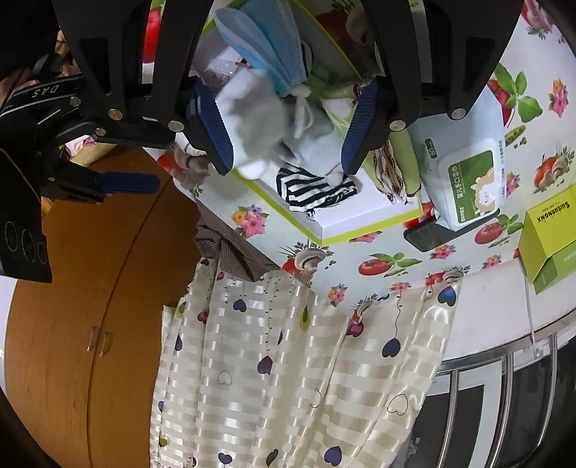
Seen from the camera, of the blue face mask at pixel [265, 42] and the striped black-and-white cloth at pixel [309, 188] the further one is the striped black-and-white cloth.
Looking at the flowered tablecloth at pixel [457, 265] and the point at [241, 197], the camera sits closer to the point at [241, 197].
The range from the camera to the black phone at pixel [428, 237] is 29.8 centimetres.
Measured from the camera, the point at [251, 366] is 58.3 centimetres away.
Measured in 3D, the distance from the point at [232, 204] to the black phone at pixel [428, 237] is 30.1 centimetres.
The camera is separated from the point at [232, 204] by 30.2 centimetres.
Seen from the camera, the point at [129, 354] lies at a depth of 56.2 centimetres.
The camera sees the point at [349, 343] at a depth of 45.6 centimetres.
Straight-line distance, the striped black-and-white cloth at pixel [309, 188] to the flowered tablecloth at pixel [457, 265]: 40.7 centimetres.
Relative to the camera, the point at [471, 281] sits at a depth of 37.2 centimetres.
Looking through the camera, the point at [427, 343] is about 35.0 centimetres away.
